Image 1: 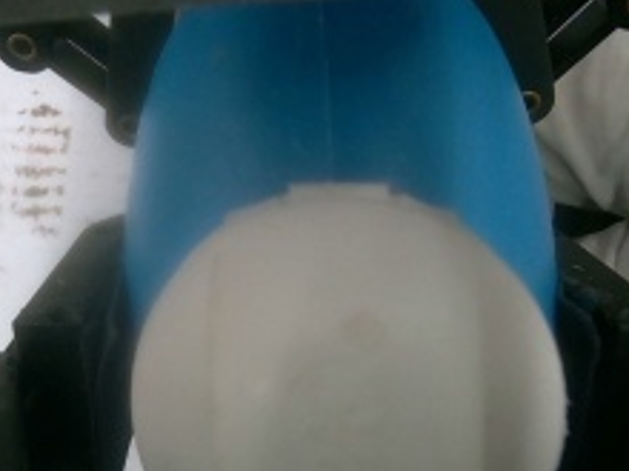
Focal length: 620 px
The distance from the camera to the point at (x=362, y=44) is 65 millimetres.
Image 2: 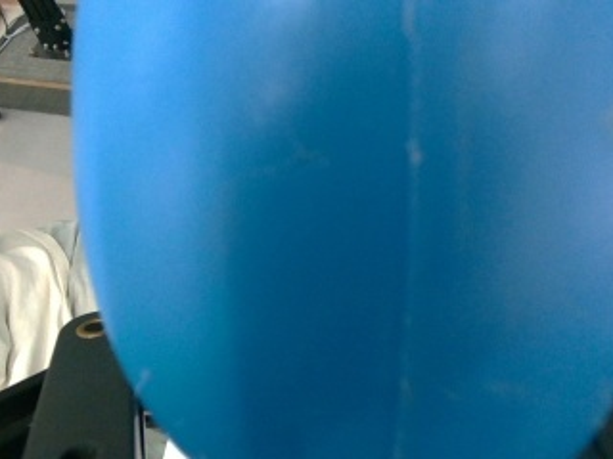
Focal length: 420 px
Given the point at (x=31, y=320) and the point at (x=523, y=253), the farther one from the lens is the point at (x=31, y=320).
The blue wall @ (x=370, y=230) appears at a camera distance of 48 millimetres.
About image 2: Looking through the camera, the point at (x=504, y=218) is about 49 millimetres away.
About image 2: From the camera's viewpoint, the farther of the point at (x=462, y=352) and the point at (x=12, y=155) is the point at (x=12, y=155).
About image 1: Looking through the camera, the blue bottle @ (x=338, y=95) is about 63 millimetres away.
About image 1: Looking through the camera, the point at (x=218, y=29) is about 67 millimetres away.
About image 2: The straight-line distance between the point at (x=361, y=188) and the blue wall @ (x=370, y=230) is 5 millimetres.
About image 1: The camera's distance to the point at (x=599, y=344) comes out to 77 millimetres.
